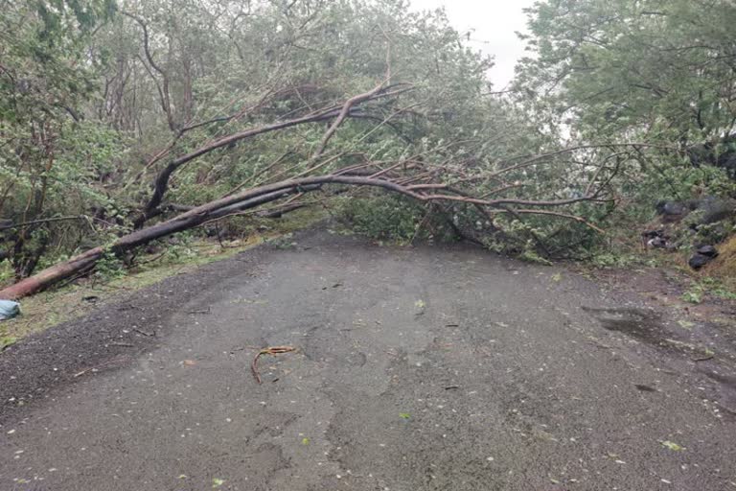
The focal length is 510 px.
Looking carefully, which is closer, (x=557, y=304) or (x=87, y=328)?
(x=87, y=328)

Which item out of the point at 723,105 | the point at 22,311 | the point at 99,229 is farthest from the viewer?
the point at 723,105

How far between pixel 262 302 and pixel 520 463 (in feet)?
10.5

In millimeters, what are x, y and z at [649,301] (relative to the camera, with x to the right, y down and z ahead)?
(3066, 611, 5590)

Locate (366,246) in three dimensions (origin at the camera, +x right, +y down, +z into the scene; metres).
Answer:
(-0.02, 0.02, 8.17)

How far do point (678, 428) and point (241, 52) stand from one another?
9.03 m

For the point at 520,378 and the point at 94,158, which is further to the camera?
the point at 94,158

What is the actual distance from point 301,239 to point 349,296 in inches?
129

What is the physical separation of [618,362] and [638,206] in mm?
3851

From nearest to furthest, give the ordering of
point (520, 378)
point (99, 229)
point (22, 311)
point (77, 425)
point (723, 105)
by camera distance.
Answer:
point (77, 425) → point (520, 378) → point (22, 311) → point (99, 229) → point (723, 105)

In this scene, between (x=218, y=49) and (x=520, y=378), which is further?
(x=218, y=49)

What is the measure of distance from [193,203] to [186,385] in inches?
180

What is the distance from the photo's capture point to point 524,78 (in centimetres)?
891

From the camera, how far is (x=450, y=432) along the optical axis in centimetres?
289

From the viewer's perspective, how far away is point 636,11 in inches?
332

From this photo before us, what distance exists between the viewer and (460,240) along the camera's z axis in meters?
8.47

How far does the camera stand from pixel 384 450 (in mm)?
2697

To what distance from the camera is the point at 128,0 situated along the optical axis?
26.1 ft

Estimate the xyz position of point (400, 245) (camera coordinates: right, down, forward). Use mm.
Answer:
(519, -8, 8289)

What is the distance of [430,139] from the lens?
8.46 metres

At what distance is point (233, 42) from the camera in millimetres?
9414

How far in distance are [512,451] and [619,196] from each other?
5152 mm

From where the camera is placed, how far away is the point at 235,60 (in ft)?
28.7
